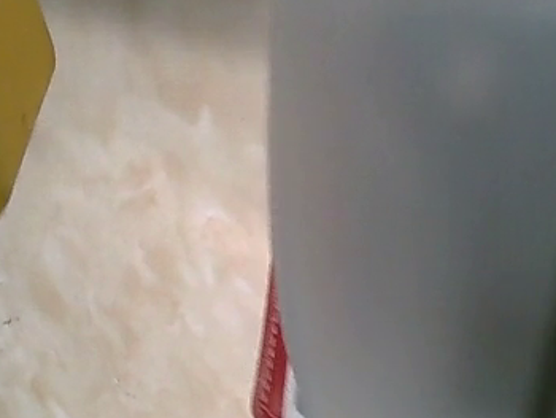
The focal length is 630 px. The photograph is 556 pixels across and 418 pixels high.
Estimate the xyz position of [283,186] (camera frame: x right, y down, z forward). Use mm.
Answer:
(1, -5, 145)

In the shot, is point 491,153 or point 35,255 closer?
point 491,153

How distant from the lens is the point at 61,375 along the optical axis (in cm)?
22.4

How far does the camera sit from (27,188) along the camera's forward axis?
0.22 metres

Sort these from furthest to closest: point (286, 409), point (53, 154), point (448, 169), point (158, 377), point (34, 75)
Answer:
point (53, 154), point (158, 377), point (286, 409), point (448, 169), point (34, 75)

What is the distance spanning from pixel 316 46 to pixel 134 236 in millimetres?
84

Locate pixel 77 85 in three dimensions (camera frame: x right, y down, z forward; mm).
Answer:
(-61, -37, 199)

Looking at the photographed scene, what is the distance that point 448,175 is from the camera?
0.379 ft

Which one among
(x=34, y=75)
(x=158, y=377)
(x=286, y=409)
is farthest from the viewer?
(x=158, y=377)

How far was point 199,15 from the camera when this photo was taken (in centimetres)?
16.3

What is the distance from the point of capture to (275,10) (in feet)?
0.48

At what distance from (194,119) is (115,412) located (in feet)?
0.34

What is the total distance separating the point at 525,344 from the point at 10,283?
197mm

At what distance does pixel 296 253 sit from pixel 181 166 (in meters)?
0.05

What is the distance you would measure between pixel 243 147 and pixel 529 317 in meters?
0.08

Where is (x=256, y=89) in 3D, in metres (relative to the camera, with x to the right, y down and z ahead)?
(-0.005, -0.028, 0.153)

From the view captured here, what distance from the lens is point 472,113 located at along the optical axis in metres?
0.11

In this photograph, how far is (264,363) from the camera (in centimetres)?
15.6

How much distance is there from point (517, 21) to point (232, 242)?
86 mm

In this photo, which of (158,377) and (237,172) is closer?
(237,172)

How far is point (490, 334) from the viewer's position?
0.11 metres

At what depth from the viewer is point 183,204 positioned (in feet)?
0.57

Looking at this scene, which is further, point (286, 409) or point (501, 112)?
point (286, 409)
